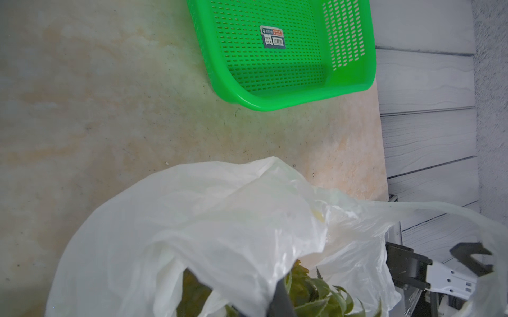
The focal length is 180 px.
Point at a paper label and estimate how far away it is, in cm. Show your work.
Position in the image: (272, 34)
Edge pixels: (272, 27), (272, 48)
Span in pixels = 48 - 27 = 21 px
True span: about 3.7 cm
Depth = focal length * true span / span in pixels = 180 * 3.7 / 21 = 31.7 cm
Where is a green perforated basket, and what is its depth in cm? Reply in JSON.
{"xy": [288, 53], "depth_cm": 35.4}
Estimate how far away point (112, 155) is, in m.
0.203
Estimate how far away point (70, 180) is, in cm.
18.3
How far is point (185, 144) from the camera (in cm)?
24.7
